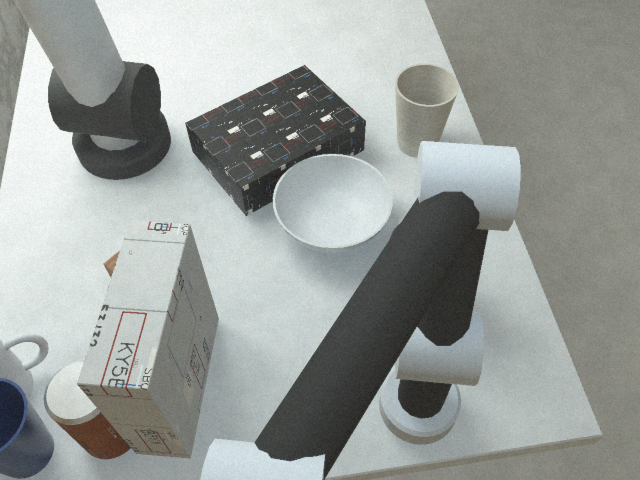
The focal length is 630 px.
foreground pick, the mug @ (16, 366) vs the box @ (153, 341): The box.
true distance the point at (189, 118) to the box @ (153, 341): 52.7 cm.
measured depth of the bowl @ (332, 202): 89.1 cm.
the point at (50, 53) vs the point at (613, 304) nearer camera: The point at (50, 53).
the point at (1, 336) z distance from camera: 78.2 cm.
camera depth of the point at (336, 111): 91.3 cm.
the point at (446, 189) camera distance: 47.5 cm.
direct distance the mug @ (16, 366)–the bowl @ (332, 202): 44.6 cm.
